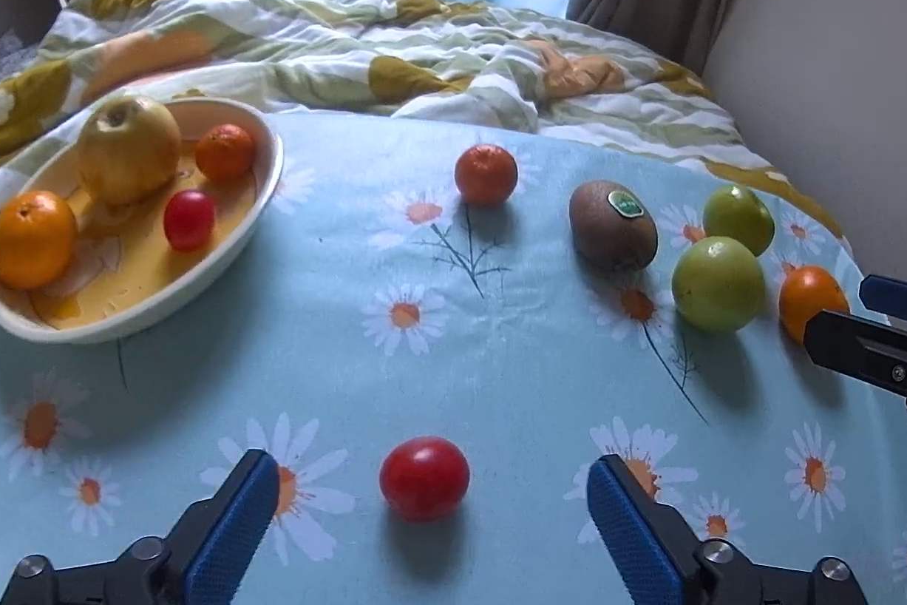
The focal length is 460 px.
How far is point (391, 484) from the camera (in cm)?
15.4
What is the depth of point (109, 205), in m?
0.232
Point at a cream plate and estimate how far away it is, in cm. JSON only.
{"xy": [198, 115], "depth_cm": 25.6}
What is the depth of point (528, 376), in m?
0.207
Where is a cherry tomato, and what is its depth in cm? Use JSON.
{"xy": [423, 472], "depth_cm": 15.3}
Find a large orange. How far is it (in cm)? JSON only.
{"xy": [809, 291], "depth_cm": 21.6}
